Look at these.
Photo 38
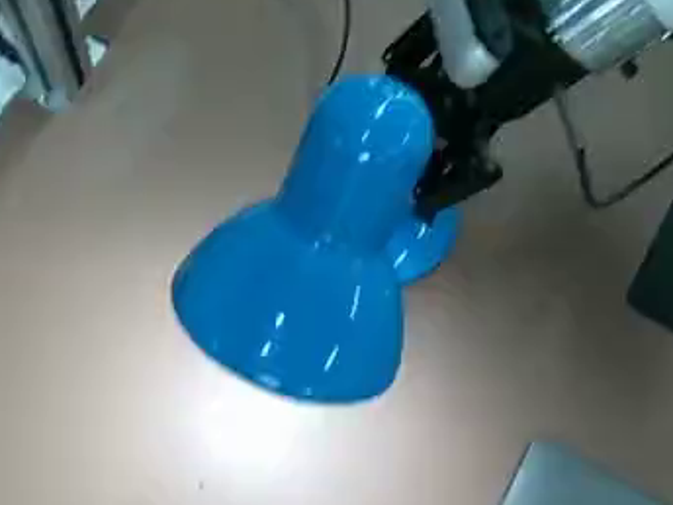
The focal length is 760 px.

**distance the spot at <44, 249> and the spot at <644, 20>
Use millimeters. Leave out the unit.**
447

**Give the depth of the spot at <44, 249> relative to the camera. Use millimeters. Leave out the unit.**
596

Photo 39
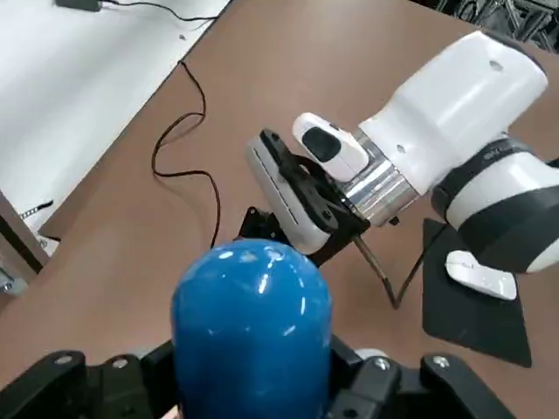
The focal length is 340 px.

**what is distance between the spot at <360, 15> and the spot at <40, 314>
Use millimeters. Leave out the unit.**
1057

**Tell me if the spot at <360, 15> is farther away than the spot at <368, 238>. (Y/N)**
Y

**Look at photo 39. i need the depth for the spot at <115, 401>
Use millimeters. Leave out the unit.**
87

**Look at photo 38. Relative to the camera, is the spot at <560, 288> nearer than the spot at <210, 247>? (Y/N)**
N

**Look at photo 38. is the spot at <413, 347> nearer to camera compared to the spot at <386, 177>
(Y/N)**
N

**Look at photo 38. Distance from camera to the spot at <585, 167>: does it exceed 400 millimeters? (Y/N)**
Y

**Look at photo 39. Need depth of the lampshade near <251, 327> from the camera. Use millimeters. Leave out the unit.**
103

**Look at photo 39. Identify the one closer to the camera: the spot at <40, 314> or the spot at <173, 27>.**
spot at <40, 314>

